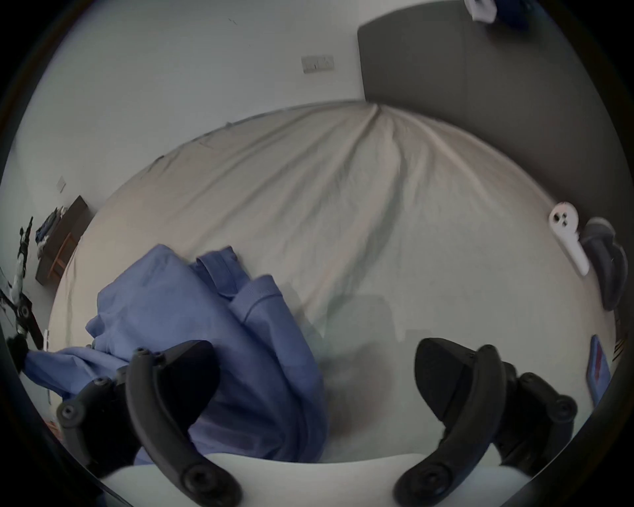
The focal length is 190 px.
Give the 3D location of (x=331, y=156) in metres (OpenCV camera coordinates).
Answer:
(0.015, -0.098, 0.171)

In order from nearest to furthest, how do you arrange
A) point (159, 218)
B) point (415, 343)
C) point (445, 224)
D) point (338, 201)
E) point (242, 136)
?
point (415, 343), point (445, 224), point (338, 201), point (159, 218), point (242, 136)

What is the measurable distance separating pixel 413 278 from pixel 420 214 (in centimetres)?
4.9

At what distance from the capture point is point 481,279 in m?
0.089

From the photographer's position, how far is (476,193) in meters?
0.118

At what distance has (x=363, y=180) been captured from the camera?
0.147 meters

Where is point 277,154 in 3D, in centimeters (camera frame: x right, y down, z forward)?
(-4.6, -11.7, 19.8)

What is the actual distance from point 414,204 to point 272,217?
11.3 cm

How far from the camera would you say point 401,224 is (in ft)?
0.396

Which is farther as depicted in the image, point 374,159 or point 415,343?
point 374,159

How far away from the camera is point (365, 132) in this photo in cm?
18.1

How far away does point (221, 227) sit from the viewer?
164mm

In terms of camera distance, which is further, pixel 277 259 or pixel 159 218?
pixel 159 218

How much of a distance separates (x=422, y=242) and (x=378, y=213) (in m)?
0.037

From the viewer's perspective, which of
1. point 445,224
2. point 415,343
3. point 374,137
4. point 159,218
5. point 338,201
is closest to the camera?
point 415,343

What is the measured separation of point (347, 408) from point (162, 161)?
2.319ft

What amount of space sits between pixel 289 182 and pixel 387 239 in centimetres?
10.5

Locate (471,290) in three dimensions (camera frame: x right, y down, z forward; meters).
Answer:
(0.096, 0.023, 0.089)

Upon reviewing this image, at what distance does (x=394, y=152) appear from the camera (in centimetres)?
15.4

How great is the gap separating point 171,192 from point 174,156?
243 millimetres

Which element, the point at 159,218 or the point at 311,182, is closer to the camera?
the point at 311,182

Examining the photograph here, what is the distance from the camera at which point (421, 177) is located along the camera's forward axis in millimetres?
136

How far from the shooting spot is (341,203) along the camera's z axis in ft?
0.461
